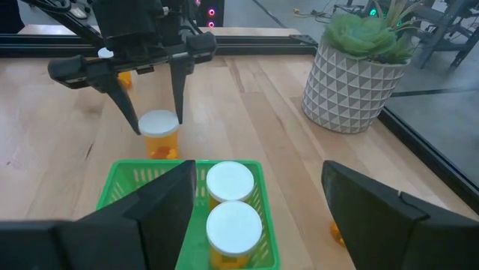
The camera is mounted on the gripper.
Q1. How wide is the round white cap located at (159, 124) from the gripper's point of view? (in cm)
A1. 4.5

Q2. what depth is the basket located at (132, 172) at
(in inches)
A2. 9.9

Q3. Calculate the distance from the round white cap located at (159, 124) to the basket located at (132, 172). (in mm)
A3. 63

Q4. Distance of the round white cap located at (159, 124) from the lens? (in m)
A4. 0.282

